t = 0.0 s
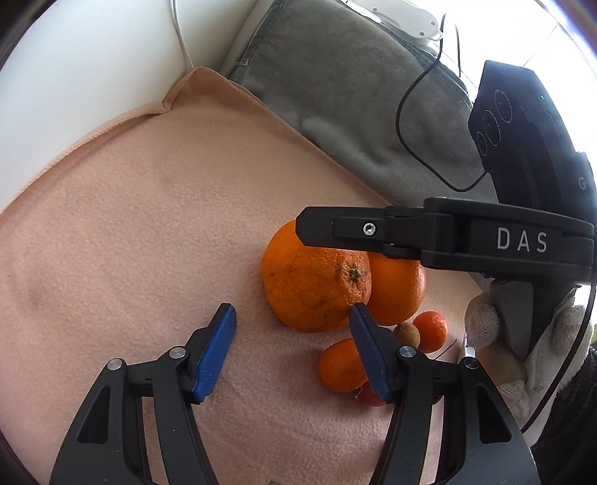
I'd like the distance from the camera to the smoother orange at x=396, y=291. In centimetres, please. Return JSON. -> {"value_cm": 14.7}
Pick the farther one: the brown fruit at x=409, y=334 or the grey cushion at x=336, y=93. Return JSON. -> {"value": "grey cushion"}
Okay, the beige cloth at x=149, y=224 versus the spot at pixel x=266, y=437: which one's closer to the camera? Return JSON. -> {"value": "spot at pixel x=266, y=437"}
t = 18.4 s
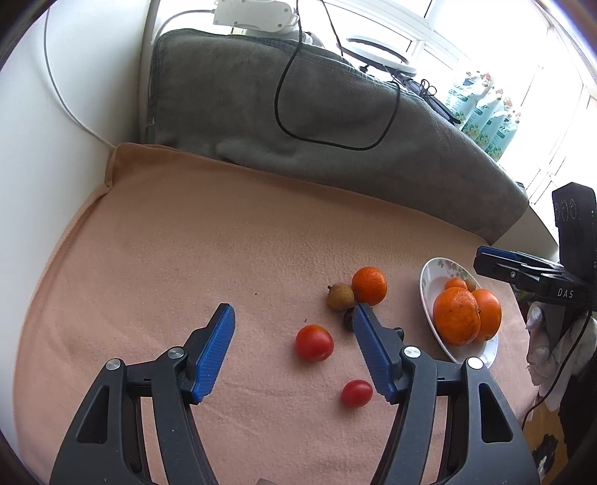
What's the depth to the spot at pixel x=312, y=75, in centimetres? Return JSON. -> {"value_cm": 21.2}
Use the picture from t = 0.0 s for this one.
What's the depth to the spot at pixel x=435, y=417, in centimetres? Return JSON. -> {"value_cm": 14.7}
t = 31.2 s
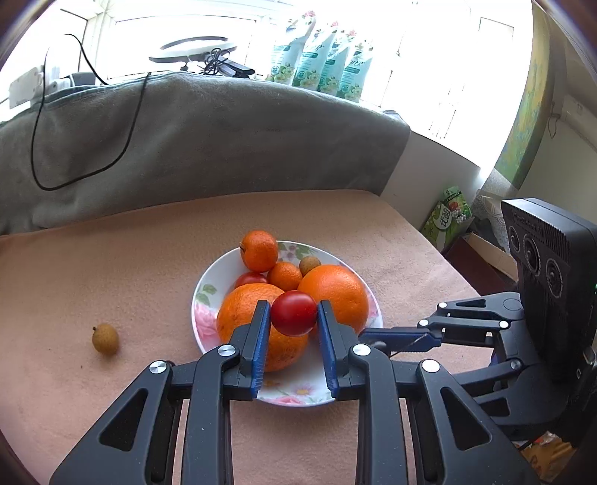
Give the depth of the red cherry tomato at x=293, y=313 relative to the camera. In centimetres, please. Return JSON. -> {"value_cm": 10.9}
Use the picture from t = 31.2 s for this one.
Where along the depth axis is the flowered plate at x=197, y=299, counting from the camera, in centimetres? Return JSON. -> {"value_cm": 18.5}
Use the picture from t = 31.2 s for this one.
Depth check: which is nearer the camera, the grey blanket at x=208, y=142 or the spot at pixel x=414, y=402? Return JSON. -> {"value": "spot at pixel x=414, y=402"}
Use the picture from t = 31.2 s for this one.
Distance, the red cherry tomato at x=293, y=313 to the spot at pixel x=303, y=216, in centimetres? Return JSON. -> {"value_cm": 26.3}
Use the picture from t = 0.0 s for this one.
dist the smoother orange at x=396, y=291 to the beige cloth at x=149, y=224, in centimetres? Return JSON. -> {"value_cm": 16.9}
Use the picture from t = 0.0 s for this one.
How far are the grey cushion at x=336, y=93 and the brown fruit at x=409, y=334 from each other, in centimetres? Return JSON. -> {"value_cm": 26.3}
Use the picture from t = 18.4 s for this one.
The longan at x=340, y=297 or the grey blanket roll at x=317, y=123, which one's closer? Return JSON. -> {"value": "longan"}
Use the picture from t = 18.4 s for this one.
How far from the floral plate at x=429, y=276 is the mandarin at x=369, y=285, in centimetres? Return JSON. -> {"value_cm": 11.9}
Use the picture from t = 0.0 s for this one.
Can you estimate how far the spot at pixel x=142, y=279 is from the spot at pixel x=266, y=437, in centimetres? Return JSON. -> {"value_cm": 10.7}
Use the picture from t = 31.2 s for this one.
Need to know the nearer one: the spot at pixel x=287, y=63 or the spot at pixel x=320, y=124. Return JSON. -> {"value": "spot at pixel x=320, y=124"}
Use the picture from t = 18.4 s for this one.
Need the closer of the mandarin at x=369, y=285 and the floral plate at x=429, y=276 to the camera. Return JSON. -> {"value": "mandarin"}
